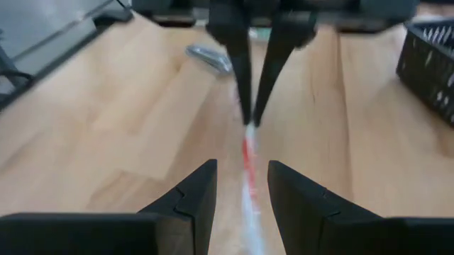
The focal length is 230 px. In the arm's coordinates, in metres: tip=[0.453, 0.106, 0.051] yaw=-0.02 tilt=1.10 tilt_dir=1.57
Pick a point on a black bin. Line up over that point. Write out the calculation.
Black bin: at (426, 61)
Where the gripper would land: (243, 220)
Error right in the picture ≈ 0.171 m
Error up in the picture ≈ 0.127 m
Picture right, in the arm's axes = (cos(yaw), sin(yaw)) = (cos(-0.02), sin(-0.02)) = (1.000, -0.020)
Picture up, in the arm's axes = (-sin(yaw), cos(yaw)) = (0.020, 1.000)
Move = error right × picture right + error up × picture up = 0.171 × (1.000, -0.020) + 0.127 × (0.020, 1.000) = (0.174, 0.124) m
Goal = tip + move = (0.453, 0.106) + (0.174, 0.124) = (0.627, 0.230) m
Length of the move = √(0.174² + 0.124²) = 0.214 m
Lined up before the move (within 0.02 m)? 0.214 ≥ 0.02, so no
